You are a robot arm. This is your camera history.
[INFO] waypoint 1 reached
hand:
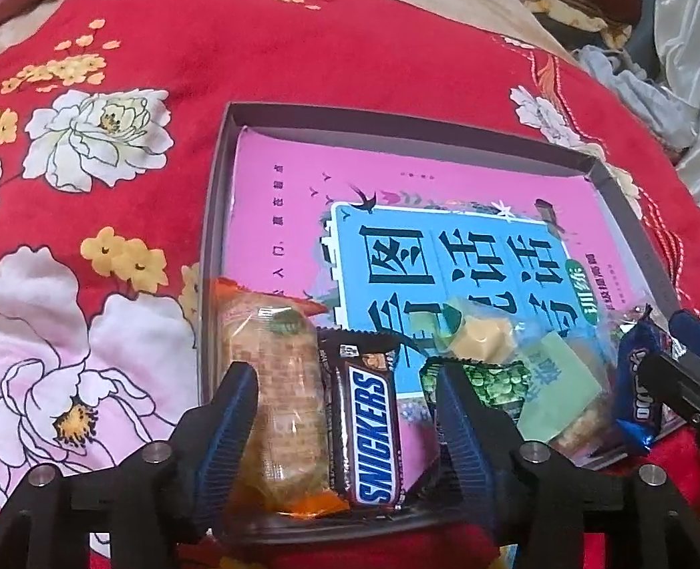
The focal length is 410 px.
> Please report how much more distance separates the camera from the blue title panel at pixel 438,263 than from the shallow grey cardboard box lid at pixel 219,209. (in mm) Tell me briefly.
The blue title panel at pixel 438,263 sits 32 millimetres further back.
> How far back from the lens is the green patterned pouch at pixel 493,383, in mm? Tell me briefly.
It's 154 millimetres away.
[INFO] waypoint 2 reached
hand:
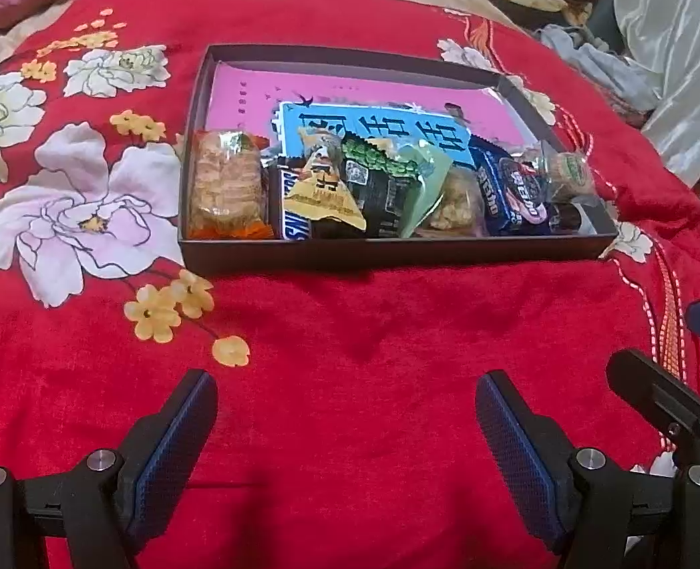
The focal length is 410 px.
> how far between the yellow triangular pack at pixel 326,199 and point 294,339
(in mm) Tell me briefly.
It comes to 70 millimetres.
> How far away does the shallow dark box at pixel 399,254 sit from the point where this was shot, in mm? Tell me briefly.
Approximately 221 millimetres.
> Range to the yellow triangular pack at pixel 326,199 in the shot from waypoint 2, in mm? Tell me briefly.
It's about 192 millimetres away.
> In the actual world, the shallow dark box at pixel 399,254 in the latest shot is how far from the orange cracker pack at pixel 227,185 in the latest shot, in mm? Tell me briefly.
Around 101 millimetres, point to point.
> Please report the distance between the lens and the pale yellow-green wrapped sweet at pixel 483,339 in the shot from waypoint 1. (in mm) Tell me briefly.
It's roughly 173 millimetres from the lens.
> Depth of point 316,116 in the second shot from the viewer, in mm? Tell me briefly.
311 millimetres.
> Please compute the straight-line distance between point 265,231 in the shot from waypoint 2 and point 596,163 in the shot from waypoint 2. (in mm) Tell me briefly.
333 millimetres
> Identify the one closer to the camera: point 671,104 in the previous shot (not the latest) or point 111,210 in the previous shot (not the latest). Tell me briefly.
Point 111,210 in the previous shot (not the latest) is the nearer one.
